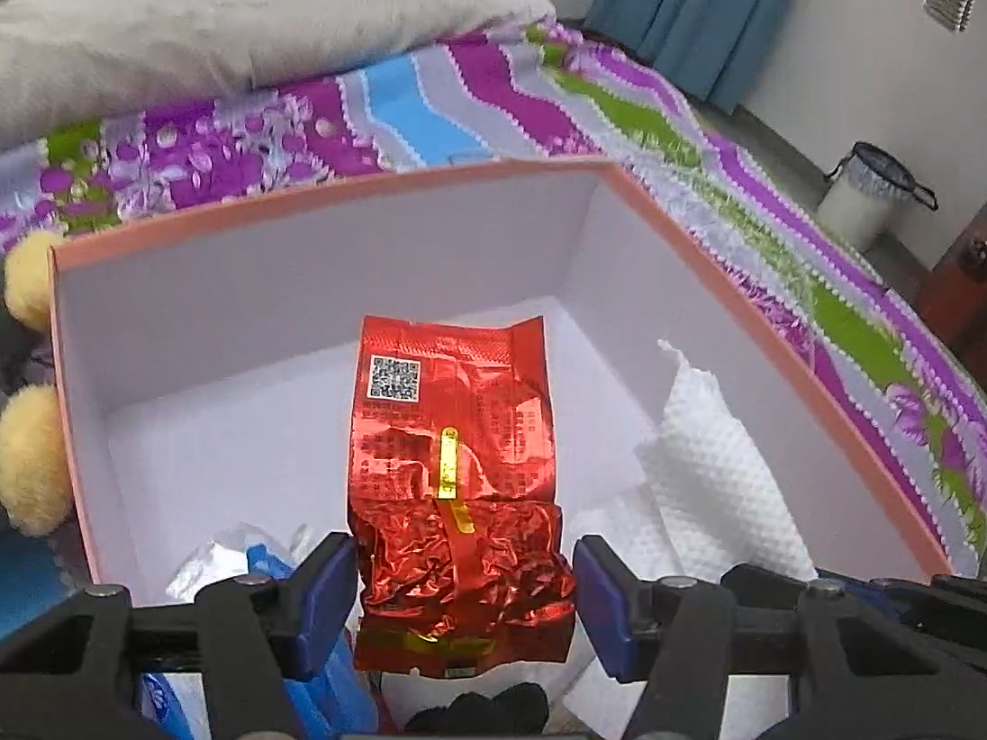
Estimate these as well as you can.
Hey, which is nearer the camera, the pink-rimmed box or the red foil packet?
The red foil packet.

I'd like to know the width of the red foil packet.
5.1 cm.

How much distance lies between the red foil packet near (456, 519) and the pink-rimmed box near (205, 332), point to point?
21.8 cm.

